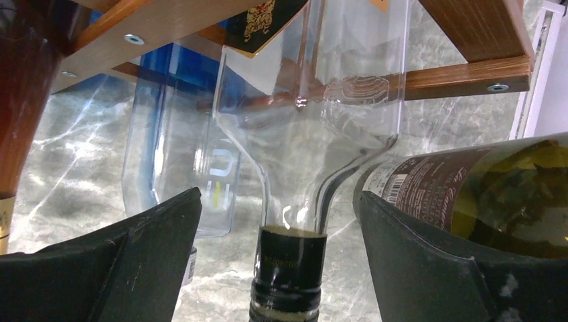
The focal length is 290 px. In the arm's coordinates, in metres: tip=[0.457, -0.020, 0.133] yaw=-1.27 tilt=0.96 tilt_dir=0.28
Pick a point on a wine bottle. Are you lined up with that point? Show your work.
Wine bottle: at (485, 191)
Going straight down, the gripper lands at: (278, 196)
Error right in the image ~ 0.076 m
Error up in the image ~ 0.004 m
Image right, in the arm's axes = (cos(yaw), sin(yaw)) = (cos(-1.27), sin(-1.27)) = (0.296, -0.955)
Image up, in the arm's axes = (-sin(yaw), cos(yaw)) = (0.955, 0.296)
Move = error right * image right + error up * image up = 0.076 * (0.296, -0.955) + 0.004 * (0.955, 0.296) = (0.026, -0.071) m
Target = tip + move = (0.457, -0.020) + (0.026, -0.071) = (0.483, -0.091) m
Length of the move = sqrt(0.026**2 + (-0.071)**2) = 0.076 m
Lined up (within 0.02 m)? 0.076 >= 0.02, so no
